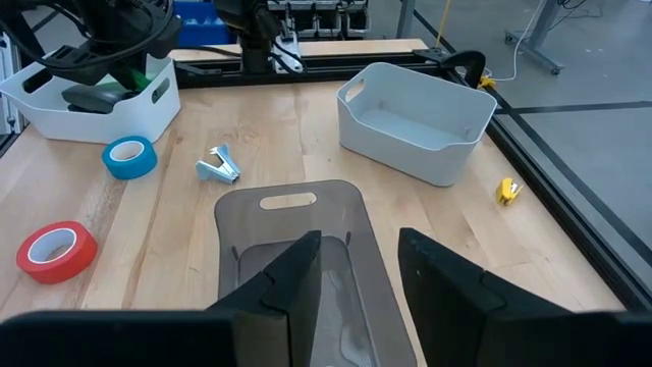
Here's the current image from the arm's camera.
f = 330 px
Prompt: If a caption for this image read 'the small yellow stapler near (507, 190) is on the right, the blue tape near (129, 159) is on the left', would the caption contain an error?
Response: no

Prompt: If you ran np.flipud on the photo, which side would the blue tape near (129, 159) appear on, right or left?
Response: left

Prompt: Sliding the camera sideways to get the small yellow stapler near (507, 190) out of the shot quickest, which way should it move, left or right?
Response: left

